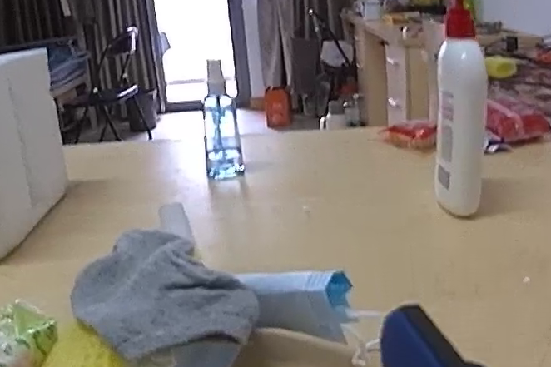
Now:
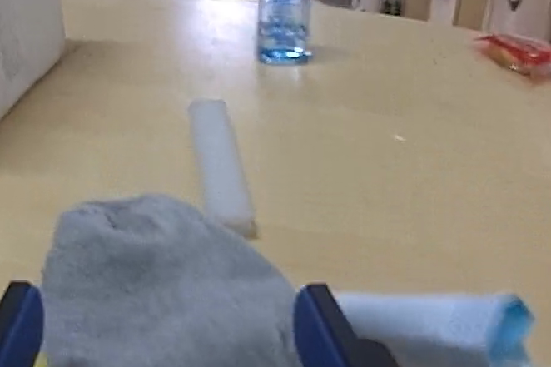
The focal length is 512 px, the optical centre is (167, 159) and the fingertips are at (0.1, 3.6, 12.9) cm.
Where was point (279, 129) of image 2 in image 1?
[221, 219]
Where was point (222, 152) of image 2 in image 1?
[180, 230]
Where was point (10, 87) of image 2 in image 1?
[34, 212]
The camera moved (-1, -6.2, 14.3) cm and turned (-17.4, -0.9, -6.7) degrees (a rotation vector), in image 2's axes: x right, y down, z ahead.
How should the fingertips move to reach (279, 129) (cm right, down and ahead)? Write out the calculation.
Match in image 1: (221, 219)
Lens distortion: small
Without the rotation = (221, 219) rotated by (17.4, 0.9, 6.7) degrees = (231, 69)
Parallax in y = 69 − 129 = -60 px
Pixels from centre = 69 − 159 = -90 px
Depth = (focal length × move down − pixels from centre × move ahead) / parallax = (512 × (-6.2) − (-90) × 14.3) / (-60) = (-3174.4 − (-1287)) / (-60) = -1887.4 / (-60) = 31.5 cm
Right of the camera ≈ 7.0 cm
Down from the camera ≈ -1.9 cm
Offset = (right, down, depth) − fingertips = (7.0, -1.9, 31.5) − (0.1, 3.6, 12.9) = (6.9, -5.5, 18.6) cm
Between the fingers? no
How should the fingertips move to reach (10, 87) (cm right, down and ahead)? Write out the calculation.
Match in image 1: (34, 212)
Lens distortion: too large to triangulate
Estimated depth ≈ 33.1 cm
Right of the camera ≈ -10.6 cm
Down from the camera ≈ -4.8 cm
Offset = (right, down, depth) − fingertips = (-10.6, -4.8, 33.1) − (0.1, 3.6, 12.9) = (-10.7, -8.4, 20.2) cm
Between the fingers? no
